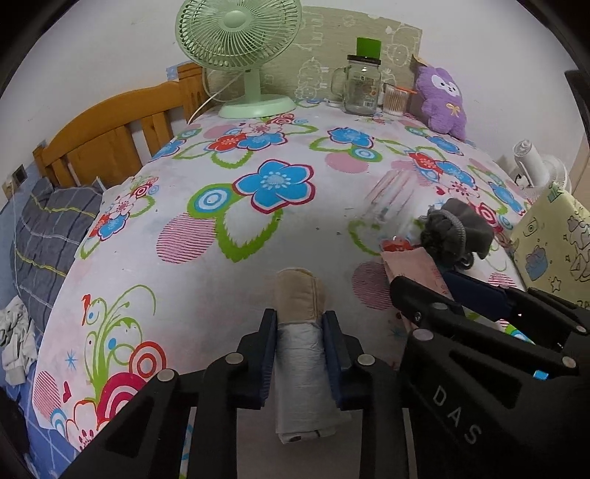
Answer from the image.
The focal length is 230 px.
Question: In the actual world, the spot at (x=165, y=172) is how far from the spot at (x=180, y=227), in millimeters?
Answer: About 130 mm.

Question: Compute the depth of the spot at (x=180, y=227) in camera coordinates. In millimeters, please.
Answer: Roughly 180 mm.

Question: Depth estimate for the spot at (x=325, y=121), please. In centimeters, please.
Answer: Approximately 36.0 cm.

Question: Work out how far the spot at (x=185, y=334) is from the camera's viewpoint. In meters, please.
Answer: I'd estimate 0.123 m.

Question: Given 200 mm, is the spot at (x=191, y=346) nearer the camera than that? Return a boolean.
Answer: true

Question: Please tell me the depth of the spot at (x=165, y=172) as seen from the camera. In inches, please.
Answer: I'd say 9.7 in.

